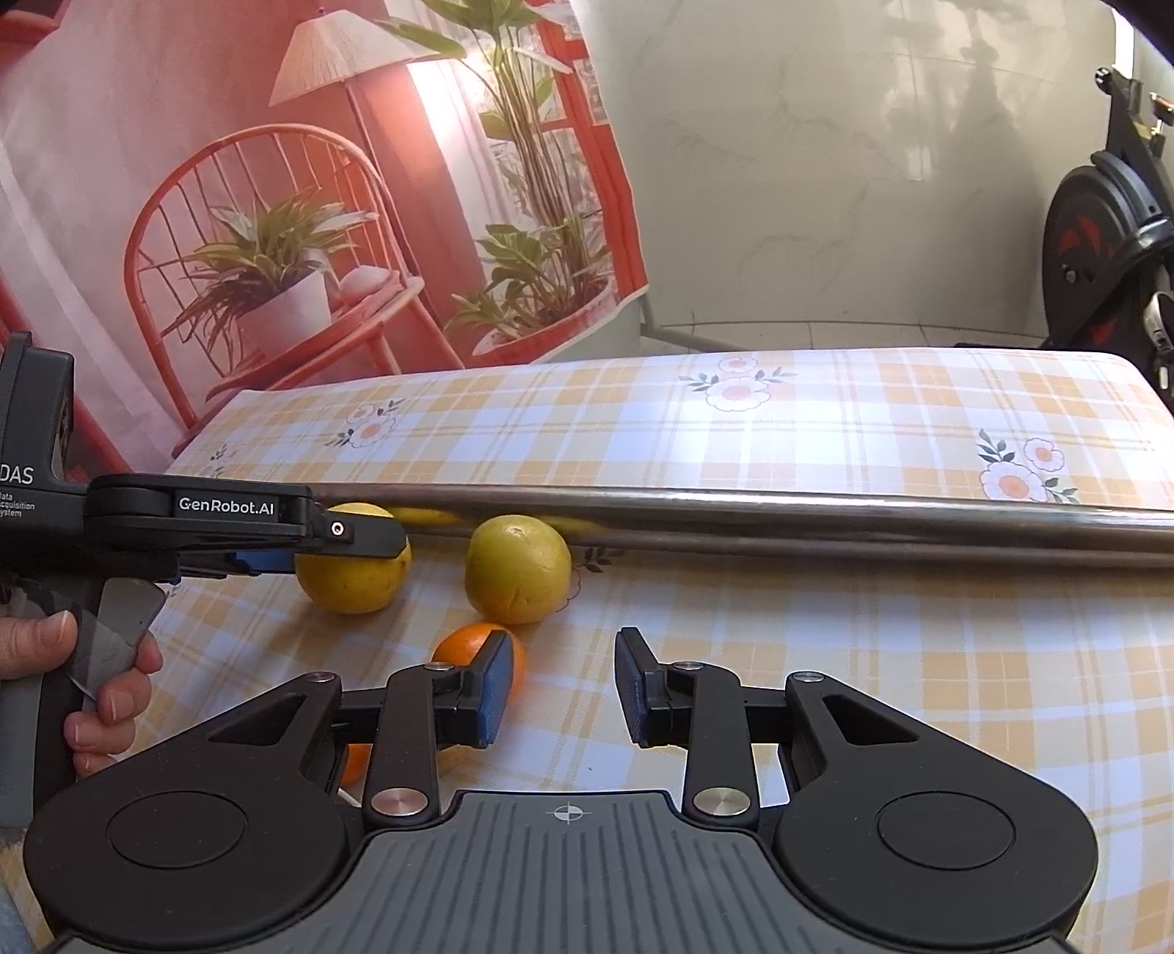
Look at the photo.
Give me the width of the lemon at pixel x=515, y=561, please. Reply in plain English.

43 millimetres wide.

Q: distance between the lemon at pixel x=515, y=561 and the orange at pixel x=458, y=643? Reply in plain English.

About 39 millimetres.

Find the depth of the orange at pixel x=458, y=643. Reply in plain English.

197 millimetres from the camera.

